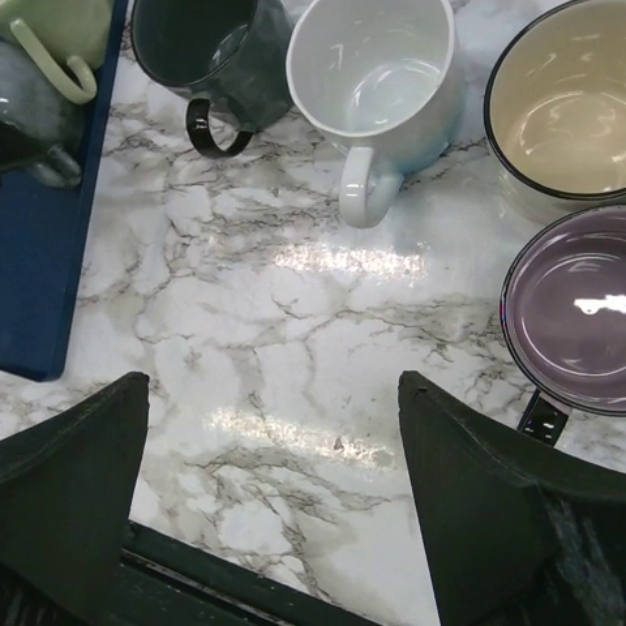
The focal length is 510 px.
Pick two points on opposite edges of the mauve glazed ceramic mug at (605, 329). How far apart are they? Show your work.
Real size ≈ 8.7 cm
Opposite edges: (601, 208), (608, 415)
Size in the image = sqrt((608 - 601)^2 + (415 - 208)^2) = 207 px
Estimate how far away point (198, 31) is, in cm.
35.3
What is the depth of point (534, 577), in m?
0.07
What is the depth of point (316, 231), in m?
0.36
